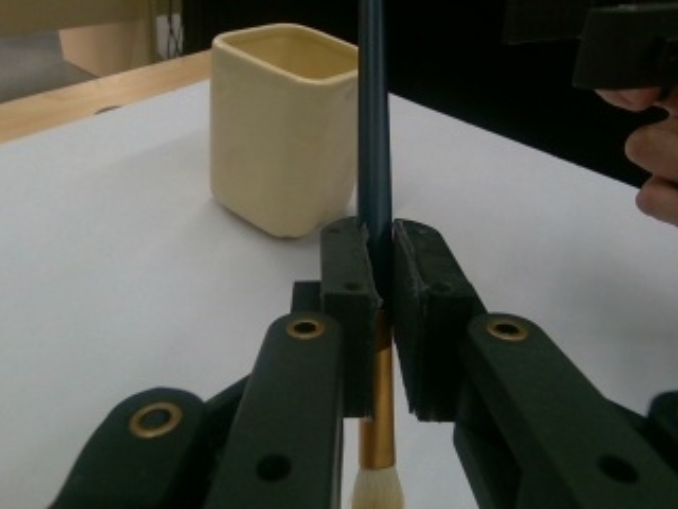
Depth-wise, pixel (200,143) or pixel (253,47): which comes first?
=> pixel (253,47)
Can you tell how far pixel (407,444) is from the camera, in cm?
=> 21.6cm
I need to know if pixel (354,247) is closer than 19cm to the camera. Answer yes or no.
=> yes
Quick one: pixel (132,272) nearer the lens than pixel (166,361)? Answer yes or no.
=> no
